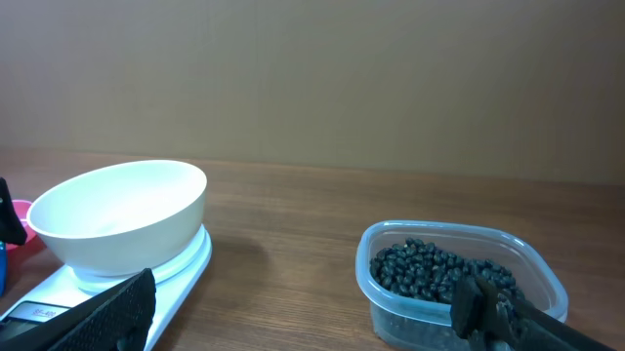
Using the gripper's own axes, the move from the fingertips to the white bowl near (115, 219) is 24.0 centimetres to the left, 14.0 centimetres down and 25.6 centimetres forward.
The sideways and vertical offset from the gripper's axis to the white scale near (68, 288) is 24.3 centimetres to the left and 16.4 centimetres down.
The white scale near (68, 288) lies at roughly 31.5 centimetres from the camera.
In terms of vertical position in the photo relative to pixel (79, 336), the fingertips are further up.
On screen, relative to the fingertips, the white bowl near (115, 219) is higher.
